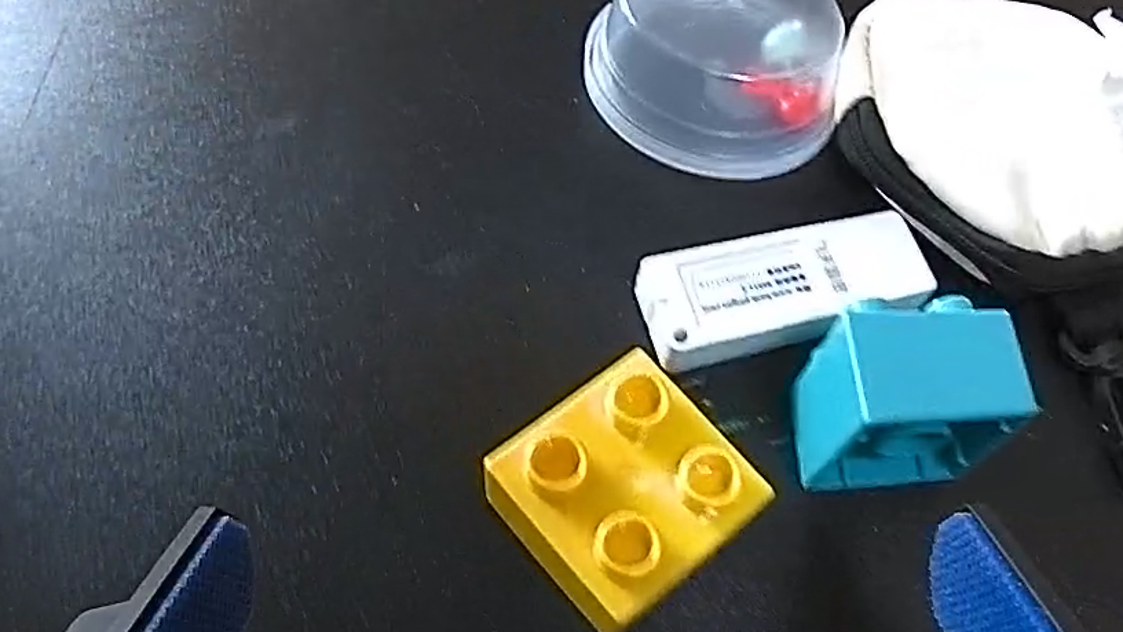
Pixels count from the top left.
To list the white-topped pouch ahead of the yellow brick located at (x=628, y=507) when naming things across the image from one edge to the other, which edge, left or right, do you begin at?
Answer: right
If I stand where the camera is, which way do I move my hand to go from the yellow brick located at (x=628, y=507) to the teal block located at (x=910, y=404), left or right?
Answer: right
